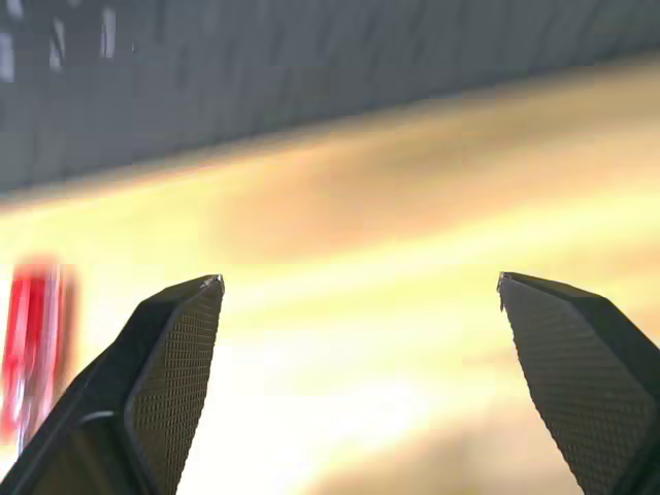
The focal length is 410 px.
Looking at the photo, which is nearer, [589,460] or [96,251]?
[589,460]

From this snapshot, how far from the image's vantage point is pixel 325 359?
0.622 ft

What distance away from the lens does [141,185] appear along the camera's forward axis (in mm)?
261

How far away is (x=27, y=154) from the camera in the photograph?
0.24 meters

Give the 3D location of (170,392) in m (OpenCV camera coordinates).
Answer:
(-0.027, 0.024, 0.069)

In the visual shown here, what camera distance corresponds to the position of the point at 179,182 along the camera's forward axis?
0.846 feet

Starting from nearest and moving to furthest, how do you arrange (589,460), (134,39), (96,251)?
(589,460) < (134,39) < (96,251)

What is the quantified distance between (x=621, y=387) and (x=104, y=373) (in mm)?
79

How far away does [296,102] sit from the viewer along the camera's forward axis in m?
0.24

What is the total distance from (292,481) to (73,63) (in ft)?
0.71

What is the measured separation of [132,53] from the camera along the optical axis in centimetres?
19.5

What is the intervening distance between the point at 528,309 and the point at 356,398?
0.356ft

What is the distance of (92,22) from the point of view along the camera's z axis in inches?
7.11

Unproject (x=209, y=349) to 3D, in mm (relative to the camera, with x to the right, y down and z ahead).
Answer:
(-27, 22, 92)

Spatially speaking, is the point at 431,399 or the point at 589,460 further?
the point at 431,399

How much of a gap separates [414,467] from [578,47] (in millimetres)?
243

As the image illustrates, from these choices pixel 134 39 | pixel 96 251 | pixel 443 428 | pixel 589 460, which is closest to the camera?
pixel 589 460

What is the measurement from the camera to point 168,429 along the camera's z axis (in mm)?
68

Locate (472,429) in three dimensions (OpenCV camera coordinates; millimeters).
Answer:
(58, 73, 164)

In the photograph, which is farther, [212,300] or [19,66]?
[19,66]

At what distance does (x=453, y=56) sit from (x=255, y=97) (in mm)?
113

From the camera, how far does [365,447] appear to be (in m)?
0.17

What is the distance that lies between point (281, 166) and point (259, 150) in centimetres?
2.1
